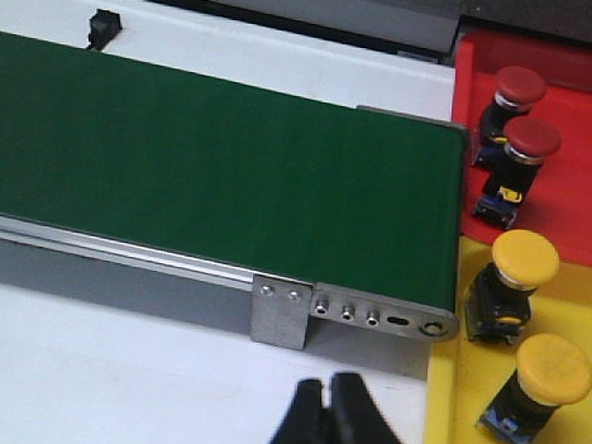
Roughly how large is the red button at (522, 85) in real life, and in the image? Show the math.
Physical size ≈ 3.4 cm
Edge pixels: (497, 85), (544, 85)
Size in pixels = 544 - 497 = 47 px
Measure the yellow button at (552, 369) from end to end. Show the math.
Physical size ≈ 3.6 cm
Edge pixels: (518, 369), (591, 369)
Size in pixels = 591 - 518 = 73 px
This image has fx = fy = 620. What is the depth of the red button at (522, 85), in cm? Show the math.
Depth = focal length * physical size / size in pixels = 620 * 3.4 / 47 = 44.9 cm
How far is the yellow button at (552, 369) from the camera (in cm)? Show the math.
Depth = focal length * physical size / size in pixels = 620 * 3.6 / 73 = 30.6 cm
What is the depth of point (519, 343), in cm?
40.0
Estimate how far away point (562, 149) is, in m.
0.52
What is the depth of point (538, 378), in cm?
30.0
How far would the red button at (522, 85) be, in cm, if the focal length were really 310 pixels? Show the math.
Depth = focal length * physical size / size in pixels = 310 * 3.4 / 47 = 22.4 cm
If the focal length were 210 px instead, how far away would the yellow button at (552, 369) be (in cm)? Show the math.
Depth = focal length * physical size / size in pixels = 210 * 3.6 / 73 = 10.4 cm
